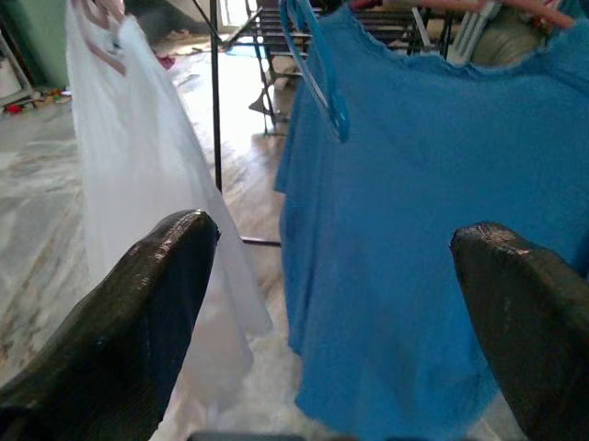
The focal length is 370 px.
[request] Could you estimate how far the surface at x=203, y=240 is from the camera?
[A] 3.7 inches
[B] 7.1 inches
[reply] A
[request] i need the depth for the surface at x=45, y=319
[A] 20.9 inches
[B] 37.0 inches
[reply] B
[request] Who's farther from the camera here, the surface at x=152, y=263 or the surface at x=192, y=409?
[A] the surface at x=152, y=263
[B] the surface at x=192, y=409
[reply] B
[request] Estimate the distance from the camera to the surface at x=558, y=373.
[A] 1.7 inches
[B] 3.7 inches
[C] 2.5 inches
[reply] C
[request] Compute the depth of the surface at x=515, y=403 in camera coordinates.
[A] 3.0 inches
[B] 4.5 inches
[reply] A
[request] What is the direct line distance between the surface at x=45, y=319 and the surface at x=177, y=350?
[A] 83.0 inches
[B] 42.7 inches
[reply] B
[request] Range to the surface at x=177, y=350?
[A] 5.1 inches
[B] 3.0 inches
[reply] B
